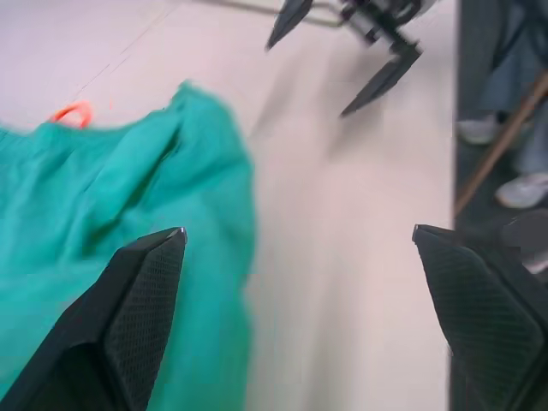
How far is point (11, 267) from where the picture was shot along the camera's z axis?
0.207m

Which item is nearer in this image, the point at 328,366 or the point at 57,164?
the point at 328,366

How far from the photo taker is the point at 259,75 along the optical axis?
35.7cm

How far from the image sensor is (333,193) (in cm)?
26.2

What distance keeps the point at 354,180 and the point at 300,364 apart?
0.144 meters

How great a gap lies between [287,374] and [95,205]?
164mm

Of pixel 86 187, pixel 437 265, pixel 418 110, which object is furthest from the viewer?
pixel 418 110

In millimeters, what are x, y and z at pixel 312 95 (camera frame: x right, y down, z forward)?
(37, -110, 333)

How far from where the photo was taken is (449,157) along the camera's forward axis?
11.08 inches

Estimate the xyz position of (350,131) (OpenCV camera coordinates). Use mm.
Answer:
(67, -67, 302)

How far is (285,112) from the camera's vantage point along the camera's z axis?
1.051ft

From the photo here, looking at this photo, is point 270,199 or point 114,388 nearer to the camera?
point 114,388

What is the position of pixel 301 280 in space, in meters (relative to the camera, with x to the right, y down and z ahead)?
(0.017, 0.048, 0.220)

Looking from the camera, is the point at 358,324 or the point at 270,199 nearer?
the point at 358,324

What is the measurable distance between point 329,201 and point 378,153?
0.068m

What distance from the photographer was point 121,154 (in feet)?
0.801

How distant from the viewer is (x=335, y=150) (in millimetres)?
289

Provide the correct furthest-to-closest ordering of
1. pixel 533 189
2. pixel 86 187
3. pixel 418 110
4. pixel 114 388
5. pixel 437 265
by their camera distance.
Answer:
1. pixel 533 189
2. pixel 418 110
3. pixel 86 187
4. pixel 437 265
5. pixel 114 388

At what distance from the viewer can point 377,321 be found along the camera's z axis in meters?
0.204

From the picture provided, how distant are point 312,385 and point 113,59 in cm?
40.1

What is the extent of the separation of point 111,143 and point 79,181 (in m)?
0.044

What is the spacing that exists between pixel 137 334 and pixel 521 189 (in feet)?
4.385

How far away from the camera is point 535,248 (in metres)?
0.351
